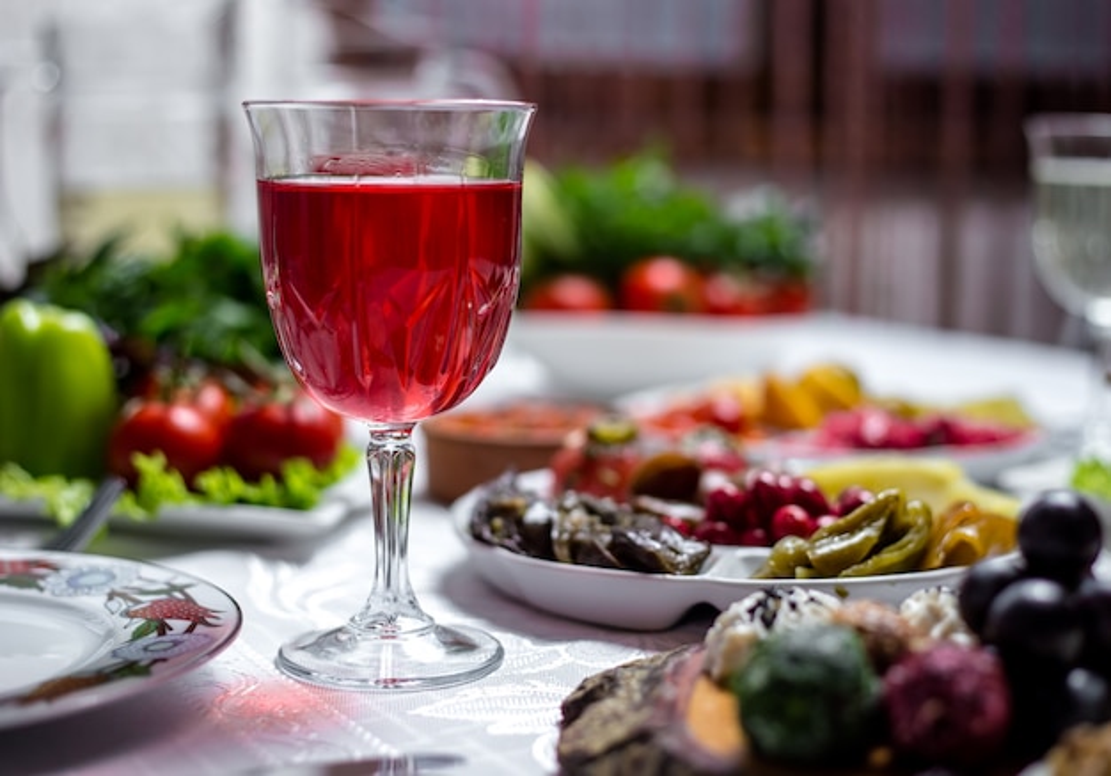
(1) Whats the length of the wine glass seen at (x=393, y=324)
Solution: 19.8 cm
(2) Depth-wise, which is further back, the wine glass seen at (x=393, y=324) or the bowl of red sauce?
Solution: The bowl of red sauce
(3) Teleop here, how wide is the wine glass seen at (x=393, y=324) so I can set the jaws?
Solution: 7.8 cm
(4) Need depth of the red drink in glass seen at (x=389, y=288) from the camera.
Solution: 77.8 cm
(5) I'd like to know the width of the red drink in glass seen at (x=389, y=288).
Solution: 8.4 cm
